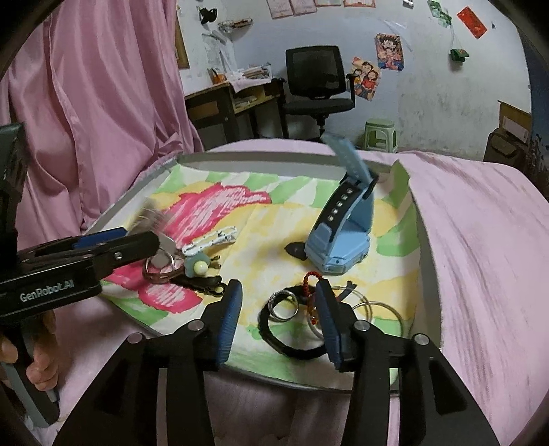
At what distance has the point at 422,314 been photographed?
105 mm

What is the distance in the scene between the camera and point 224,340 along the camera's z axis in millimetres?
76

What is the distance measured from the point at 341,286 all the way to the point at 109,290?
188 mm

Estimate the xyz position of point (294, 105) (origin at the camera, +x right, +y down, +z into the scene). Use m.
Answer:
(0.125, -0.874, 1.282)

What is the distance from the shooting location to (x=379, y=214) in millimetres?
202

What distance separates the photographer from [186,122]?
2.585 feet

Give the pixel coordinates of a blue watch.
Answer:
[338, 236]

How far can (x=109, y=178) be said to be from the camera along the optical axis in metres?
0.530

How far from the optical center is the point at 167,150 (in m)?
0.760

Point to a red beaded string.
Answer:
[310,284]

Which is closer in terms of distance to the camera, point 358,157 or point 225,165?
point 358,157

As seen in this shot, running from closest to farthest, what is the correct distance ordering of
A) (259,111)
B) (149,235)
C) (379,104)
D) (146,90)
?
(149,235) → (146,90) → (379,104) → (259,111)

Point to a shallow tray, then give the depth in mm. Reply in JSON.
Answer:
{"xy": [425, 256], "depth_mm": 128}

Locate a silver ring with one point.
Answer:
(282, 305)

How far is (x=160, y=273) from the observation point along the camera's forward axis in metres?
0.167

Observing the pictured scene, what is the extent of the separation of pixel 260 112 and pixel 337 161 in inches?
73.33

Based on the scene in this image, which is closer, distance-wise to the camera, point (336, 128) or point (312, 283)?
point (312, 283)

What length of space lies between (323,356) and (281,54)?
79.48 inches

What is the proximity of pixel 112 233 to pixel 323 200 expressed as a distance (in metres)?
0.222

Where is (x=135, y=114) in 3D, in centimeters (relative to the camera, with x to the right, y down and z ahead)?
(-52.8, -43.6, 56.3)

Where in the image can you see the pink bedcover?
(487,240)

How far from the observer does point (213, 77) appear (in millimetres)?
1170
